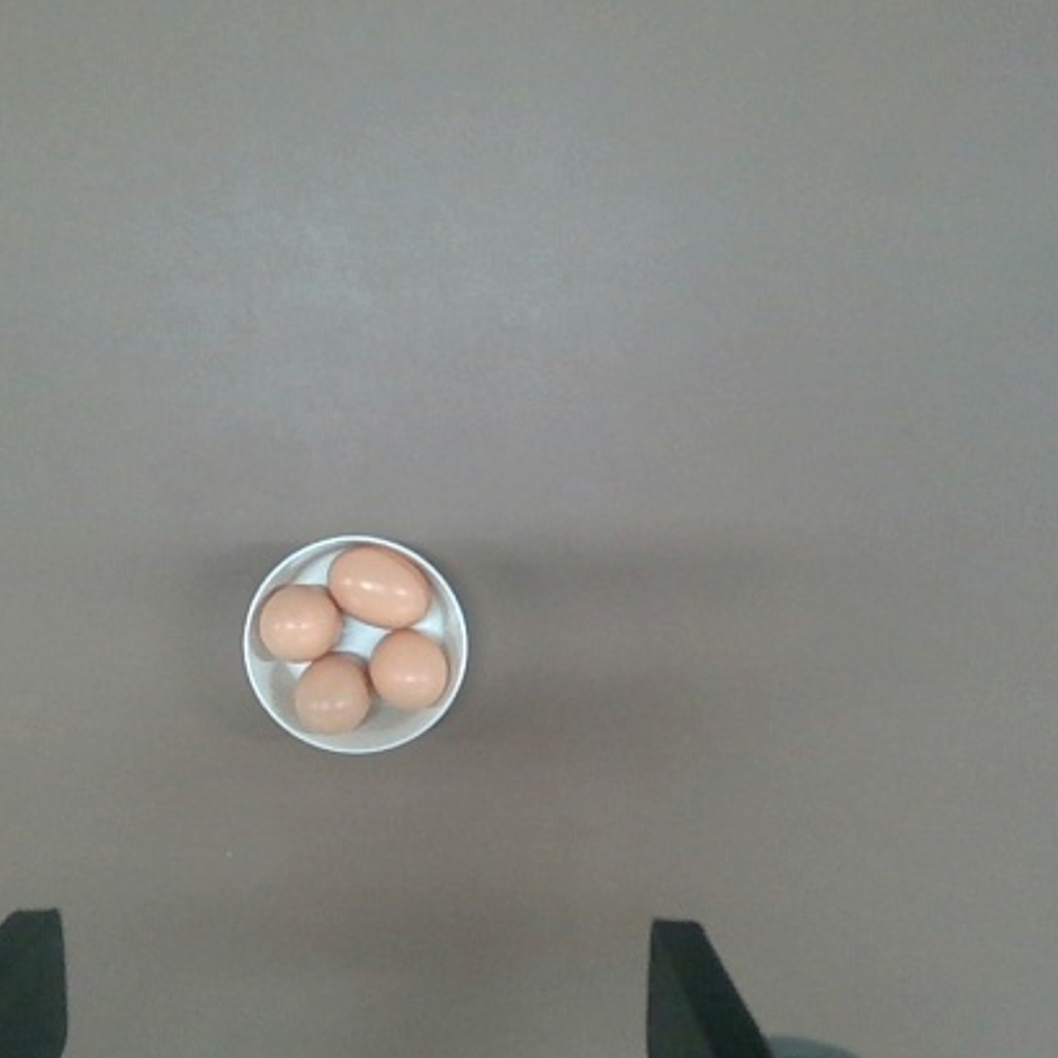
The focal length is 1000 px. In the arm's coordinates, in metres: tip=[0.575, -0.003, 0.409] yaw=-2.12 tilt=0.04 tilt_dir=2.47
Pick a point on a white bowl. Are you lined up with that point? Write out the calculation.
White bowl: at (387, 727)
Spot straight below the gripper: (407, 585)
Error right in the image ≈ -0.012 m
Error up in the image ≈ -0.081 m
Image right, in the arm's axes = (cos(yaw), sin(yaw)) = (cos(-2.12), sin(-2.12)) = (-0.522, -0.853)
Image up, in the arm's axes = (-sin(yaw), cos(yaw)) = (0.853, -0.522)
Move = error right × image right + error up × image up = -0.012 × (-0.522, -0.853) + (-0.081) × (0.853, -0.522) = (-0.063, 0.053) m
Goal = tip + move = (0.575, -0.003) + (-0.063, 0.053) = (0.512, 0.050) m
Length of the move = √((-0.063)² + 0.053²) = 0.082 m
Lined up (within 0.02 m)? 0.082 ≥ 0.02, so no
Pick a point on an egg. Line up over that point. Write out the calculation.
Egg: at (377, 585)
Spot straight below the gripper: (407, 585)
Error right in the image ≈ -0.016 m
Error up in the image ≈ 0.001 m
Image right, in the arm's axes = (cos(yaw), sin(yaw)) = (cos(-2.12), sin(-2.12)) = (-0.522, -0.853)
Image up, in the arm's axes = (-sin(yaw), cos(yaw)) = (0.853, -0.522)
Move = error right × image right + error up × image up = -0.016 × (-0.522, -0.853) + 0.001 × (0.853, -0.522) = (0.009, 0.013) m
Goal = tip + move = (0.575, -0.003) + (0.009, 0.013) = (0.584, 0.010) m
Length of the move = √(0.009² + 0.013²) = 0.016 m
Lined up before moving (within 0.02 m)? 0.016 < 0.02, so yes
